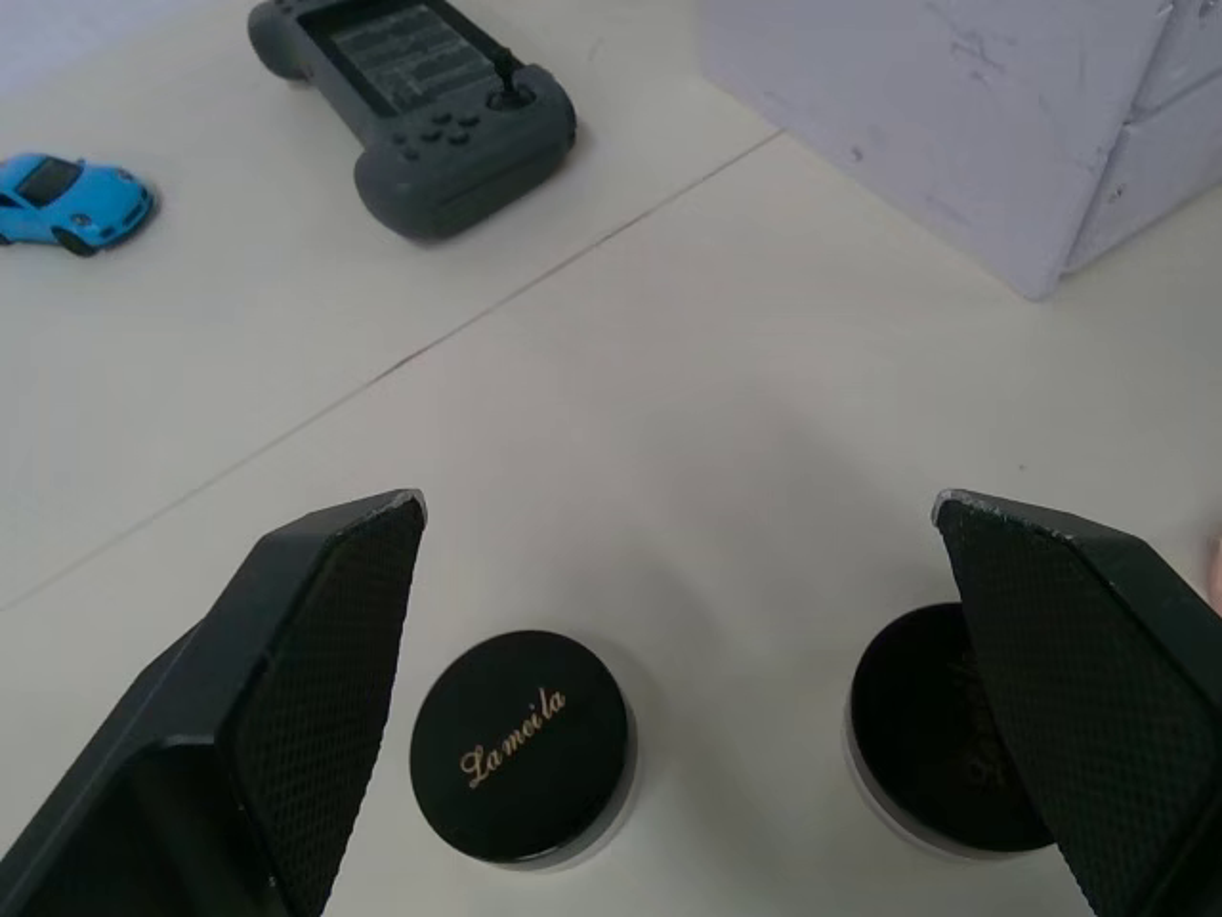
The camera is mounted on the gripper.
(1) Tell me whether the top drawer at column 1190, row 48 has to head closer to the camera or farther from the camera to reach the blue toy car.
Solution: Farther
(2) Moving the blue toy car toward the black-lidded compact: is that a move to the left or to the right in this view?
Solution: Right
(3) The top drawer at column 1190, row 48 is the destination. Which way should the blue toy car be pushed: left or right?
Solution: Right
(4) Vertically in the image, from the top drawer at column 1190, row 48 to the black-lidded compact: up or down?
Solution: Down
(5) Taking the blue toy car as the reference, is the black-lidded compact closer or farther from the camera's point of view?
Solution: Closer
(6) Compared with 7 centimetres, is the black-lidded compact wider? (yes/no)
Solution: No
